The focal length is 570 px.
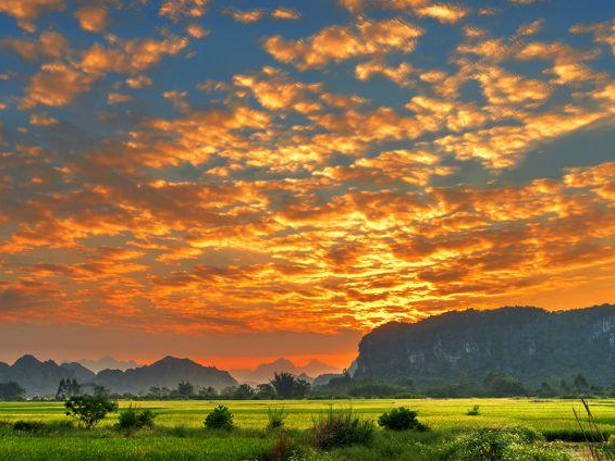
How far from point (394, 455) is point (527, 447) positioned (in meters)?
5.11

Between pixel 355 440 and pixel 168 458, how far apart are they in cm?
896

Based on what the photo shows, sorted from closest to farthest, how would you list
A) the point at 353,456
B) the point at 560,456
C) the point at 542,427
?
the point at 560,456 < the point at 353,456 < the point at 542,427

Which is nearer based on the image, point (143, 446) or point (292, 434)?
point (143, 446)

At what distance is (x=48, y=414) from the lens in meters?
60.7

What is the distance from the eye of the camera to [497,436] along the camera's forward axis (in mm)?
21659

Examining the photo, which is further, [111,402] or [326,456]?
[111,402]

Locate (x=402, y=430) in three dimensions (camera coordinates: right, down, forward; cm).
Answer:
(544, 1158, 3236)

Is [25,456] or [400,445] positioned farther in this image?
[400,445]

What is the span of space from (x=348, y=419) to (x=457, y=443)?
20.8ft

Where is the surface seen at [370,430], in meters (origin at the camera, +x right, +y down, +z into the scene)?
(2.94, 9.36, 26.17)

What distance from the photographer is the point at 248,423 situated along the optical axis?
41.6 meters

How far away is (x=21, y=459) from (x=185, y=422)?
2470 cm

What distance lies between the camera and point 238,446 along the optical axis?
78.5ft

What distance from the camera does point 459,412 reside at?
58.4 m

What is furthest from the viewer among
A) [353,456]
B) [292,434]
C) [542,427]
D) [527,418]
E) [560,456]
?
[527,418]

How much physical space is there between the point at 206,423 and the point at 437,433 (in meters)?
14.5

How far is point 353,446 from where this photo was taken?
2430 centimetres

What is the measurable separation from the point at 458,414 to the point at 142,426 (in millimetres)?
31379

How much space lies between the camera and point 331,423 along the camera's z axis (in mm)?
26475

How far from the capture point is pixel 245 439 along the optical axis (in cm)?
2770

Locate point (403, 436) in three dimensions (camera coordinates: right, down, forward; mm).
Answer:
(4817, 10454, 28295)

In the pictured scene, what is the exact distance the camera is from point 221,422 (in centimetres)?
3493
